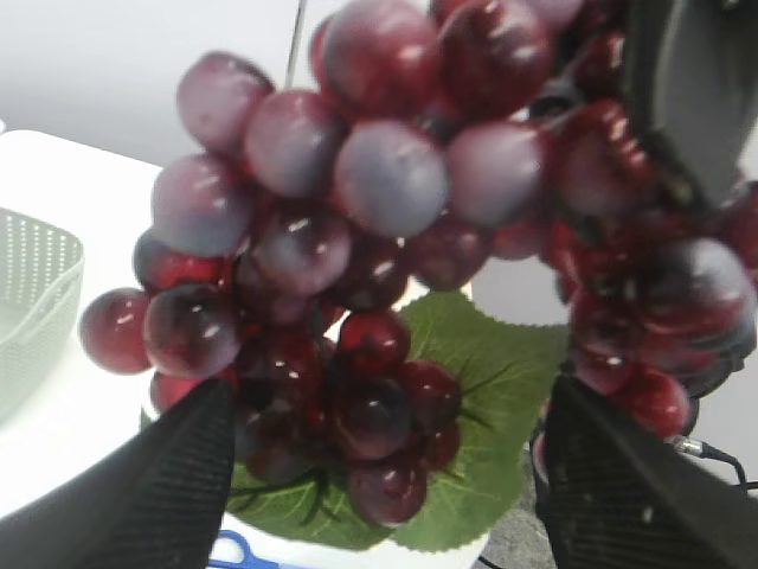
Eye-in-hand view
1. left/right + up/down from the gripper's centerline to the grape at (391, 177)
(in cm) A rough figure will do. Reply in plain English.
0 centimeters left and 5 centimeters up in the end effector's frame.
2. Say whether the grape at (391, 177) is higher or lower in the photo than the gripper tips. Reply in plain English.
In the photo, the grape at (391, 177) appears higher than the gripper tips.
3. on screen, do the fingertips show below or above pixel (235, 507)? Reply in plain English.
The fingertips appear above pixel (235, 507) in the photo.
